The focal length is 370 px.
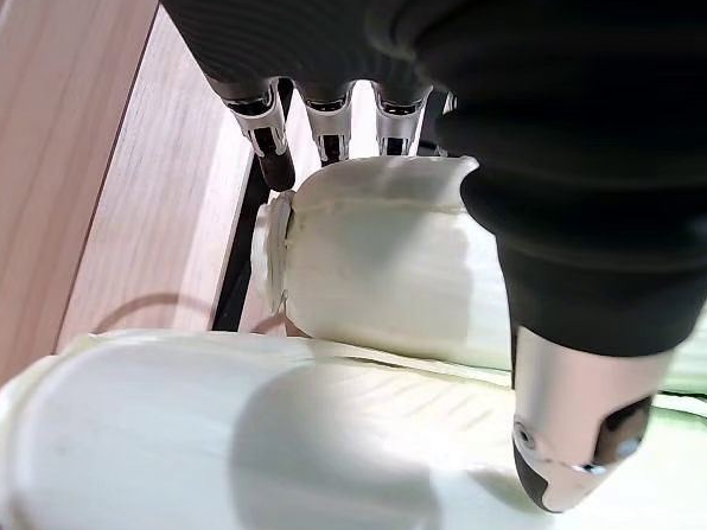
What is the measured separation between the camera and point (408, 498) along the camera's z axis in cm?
9.6

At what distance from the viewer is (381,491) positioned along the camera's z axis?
0.097m

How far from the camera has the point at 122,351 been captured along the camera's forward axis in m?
0.116

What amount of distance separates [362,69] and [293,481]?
10.0cm

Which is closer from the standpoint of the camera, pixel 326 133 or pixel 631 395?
pixel 631 395

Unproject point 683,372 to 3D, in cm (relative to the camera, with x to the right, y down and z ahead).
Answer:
(10.0, 3.3, 10.9)

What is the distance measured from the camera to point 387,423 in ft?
0.350

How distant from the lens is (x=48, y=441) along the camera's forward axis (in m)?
0.098

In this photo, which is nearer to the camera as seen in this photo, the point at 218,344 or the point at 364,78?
the point at 364,78

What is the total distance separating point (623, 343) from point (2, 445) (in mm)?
140

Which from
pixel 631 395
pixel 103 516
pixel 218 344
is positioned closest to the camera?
pixel 631 395

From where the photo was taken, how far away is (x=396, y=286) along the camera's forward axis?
10.7 cm

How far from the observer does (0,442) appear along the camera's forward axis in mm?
94

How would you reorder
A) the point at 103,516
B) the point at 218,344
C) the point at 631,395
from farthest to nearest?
the point at 218,344 → the point at 103,516 → the point at 631,395

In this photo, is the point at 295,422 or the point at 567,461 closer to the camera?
the point at 567,461

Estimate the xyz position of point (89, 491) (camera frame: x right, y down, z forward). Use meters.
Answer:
(-0.068, 0.058, 0.095)

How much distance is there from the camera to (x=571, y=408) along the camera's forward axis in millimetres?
66

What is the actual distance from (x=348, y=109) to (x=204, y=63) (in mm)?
60

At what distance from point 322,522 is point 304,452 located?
0.68 inches

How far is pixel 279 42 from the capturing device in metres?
0.069

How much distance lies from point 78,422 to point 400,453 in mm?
89

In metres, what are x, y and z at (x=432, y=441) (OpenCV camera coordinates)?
(0.023, 0.051, 0.104)

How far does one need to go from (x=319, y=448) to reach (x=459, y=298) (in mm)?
58
